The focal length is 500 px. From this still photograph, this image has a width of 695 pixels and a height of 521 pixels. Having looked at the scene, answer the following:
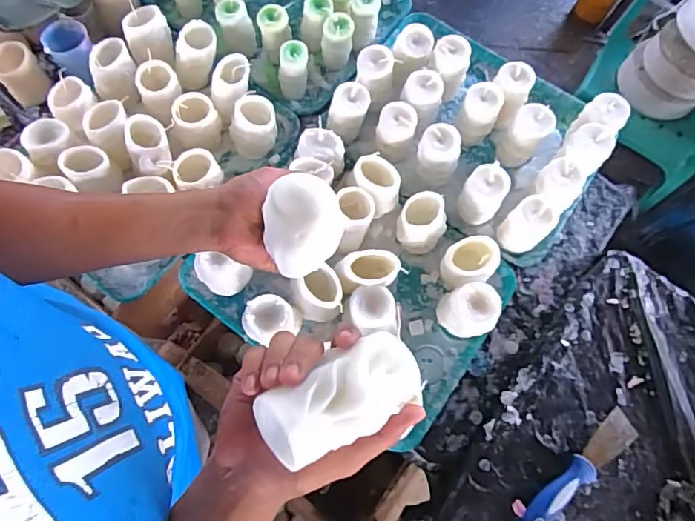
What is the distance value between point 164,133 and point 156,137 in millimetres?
14

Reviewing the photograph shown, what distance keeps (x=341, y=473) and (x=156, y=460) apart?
146mm

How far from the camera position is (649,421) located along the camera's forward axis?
2.418 feet

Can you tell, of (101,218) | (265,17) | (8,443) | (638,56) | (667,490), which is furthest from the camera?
(638,56)

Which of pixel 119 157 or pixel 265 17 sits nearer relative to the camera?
pixel 119 157

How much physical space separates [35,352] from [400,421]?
0.840ft

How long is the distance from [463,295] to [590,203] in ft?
1.12

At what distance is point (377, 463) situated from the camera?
133.6 cm

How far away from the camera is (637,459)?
28.43 inches

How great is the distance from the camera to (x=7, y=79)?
77.2 cm

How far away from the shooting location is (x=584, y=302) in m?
0.78

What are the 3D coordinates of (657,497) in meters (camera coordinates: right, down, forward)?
(0.408, 0.314, 0.711)

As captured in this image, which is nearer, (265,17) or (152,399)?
(152,399)

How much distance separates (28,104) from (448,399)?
84.4cm

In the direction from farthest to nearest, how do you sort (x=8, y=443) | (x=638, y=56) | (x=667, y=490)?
(x=638, y=56) > (x=667, y=490) > (x=8, y=443)

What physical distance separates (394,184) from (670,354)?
1.539 ft

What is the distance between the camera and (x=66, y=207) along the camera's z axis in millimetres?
428

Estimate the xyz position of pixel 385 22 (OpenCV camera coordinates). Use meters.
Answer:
(0.071, -0.459, 0.966)

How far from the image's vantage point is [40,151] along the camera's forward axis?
71.5cm

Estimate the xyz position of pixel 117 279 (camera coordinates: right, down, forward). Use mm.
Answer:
(-354, 29, 753)

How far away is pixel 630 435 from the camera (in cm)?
72.3

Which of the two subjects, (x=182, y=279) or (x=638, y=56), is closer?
(x=182, y=279)

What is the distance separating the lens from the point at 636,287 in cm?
78.8
